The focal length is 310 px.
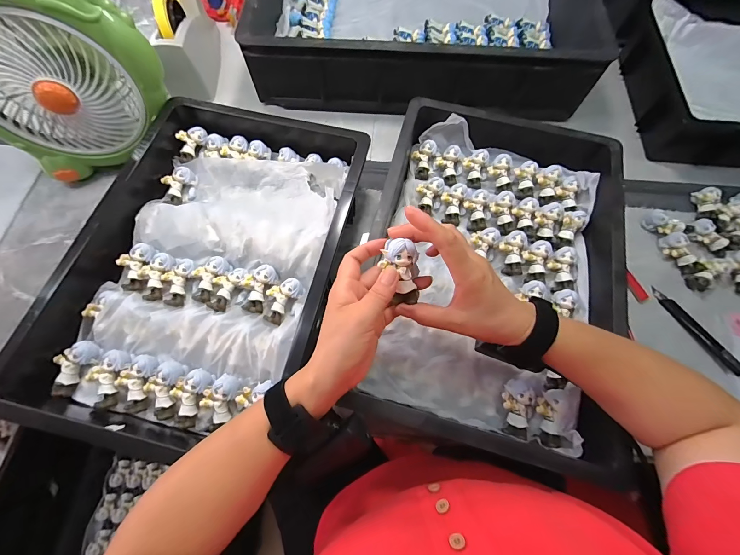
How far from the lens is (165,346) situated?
0.390 m

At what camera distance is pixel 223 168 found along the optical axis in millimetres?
466

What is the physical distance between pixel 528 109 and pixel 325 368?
0.579 m

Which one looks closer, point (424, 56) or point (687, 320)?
point (687, 320)

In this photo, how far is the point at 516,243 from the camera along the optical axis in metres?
0.434

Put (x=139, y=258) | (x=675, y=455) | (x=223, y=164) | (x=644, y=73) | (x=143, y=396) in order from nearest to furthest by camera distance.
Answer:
1. (x=675, y=455)
2. (x=143, y=396)
3. (x=139, y=258)
4. (x=223, y=164)
5. (x=644, y=73)

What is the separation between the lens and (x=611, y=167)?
0.431 metres

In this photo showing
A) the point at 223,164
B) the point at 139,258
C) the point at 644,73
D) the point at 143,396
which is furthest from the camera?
the point at 644,73

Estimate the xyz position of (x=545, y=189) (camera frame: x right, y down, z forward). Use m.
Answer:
(0.264, -0.132, 0.472)

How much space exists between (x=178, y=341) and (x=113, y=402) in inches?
3.84

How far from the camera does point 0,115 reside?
410 mm

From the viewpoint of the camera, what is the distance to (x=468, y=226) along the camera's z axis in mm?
468

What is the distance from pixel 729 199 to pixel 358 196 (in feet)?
1.850

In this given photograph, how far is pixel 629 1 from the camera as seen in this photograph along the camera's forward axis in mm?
577

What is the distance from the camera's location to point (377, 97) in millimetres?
556

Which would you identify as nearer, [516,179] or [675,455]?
[675,455]

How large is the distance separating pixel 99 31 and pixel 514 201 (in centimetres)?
56.4

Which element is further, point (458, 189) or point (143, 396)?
point (458, 189)

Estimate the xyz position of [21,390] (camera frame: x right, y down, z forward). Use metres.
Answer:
(-0.388, 0.125, 0.349)

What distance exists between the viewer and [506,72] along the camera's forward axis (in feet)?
1.661

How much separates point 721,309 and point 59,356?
0.838 meters

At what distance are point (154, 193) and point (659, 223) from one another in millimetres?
759

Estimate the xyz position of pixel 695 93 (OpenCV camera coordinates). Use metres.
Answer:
(0.588, -0.333, 0.567)
